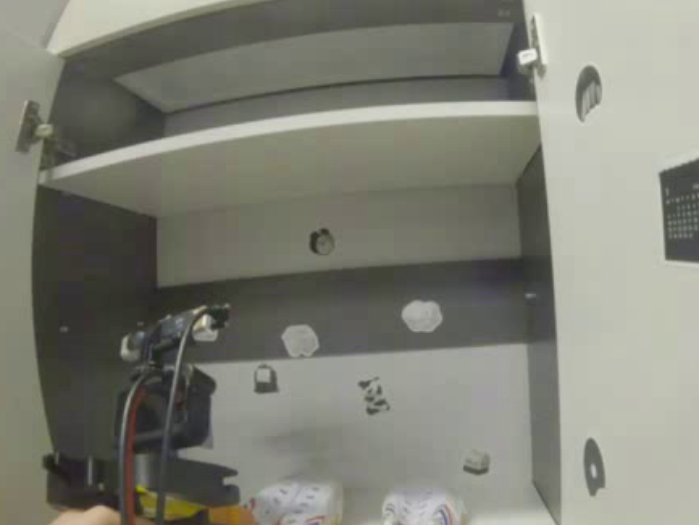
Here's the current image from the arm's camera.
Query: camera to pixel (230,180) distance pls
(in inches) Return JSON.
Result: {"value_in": 23.7}
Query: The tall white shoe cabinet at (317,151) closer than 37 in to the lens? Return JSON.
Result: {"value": true}
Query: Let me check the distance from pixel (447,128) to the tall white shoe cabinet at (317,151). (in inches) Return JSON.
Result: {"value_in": 5.3}
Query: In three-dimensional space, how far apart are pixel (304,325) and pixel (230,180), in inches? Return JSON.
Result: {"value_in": 9.5}
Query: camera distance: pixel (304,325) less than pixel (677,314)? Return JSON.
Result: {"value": false}
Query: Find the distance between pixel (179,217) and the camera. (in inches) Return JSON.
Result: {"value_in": 29.5}
